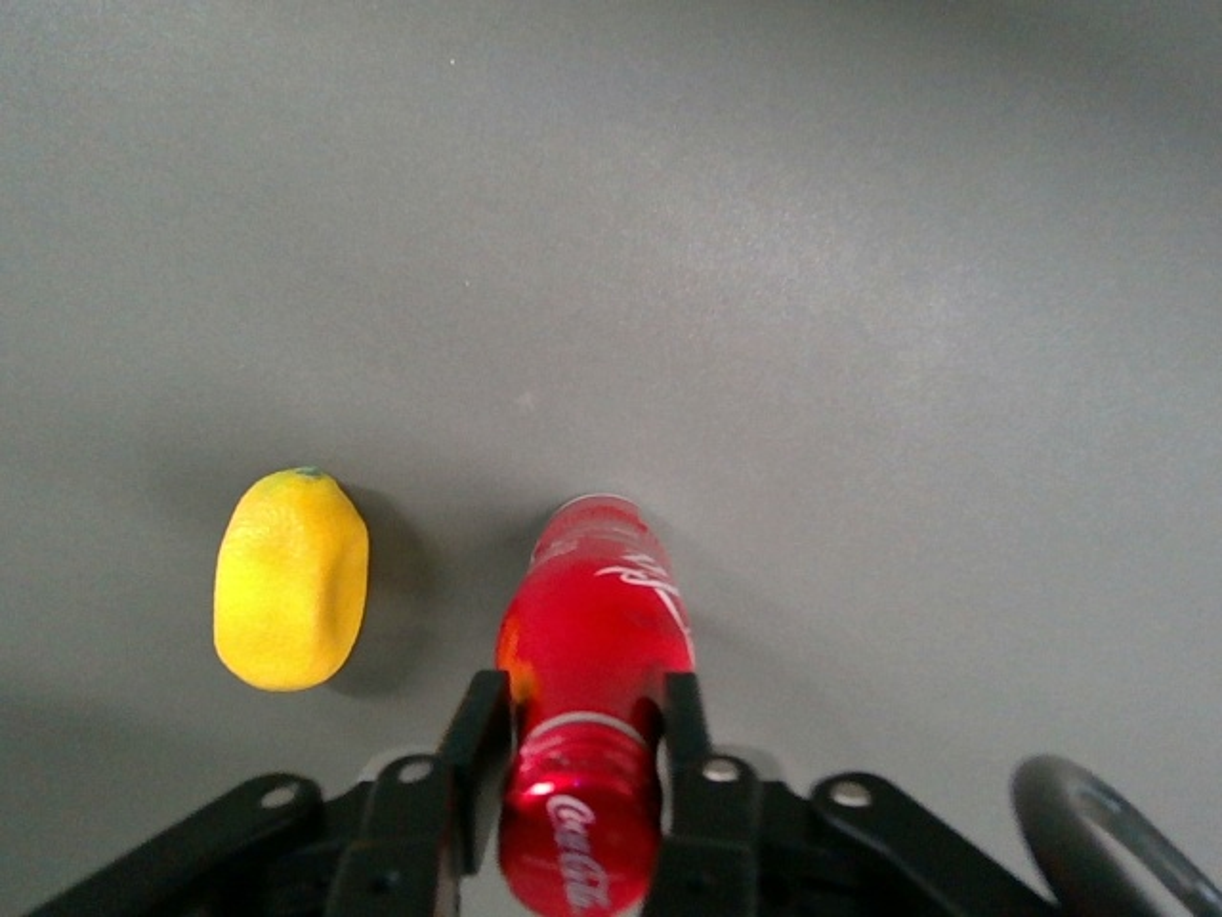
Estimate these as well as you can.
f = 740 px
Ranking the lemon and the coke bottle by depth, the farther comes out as the lemon.
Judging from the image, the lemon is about 2.9 in long.
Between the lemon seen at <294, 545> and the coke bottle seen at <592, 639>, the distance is 5.1 in.
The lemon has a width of 1.9 in.
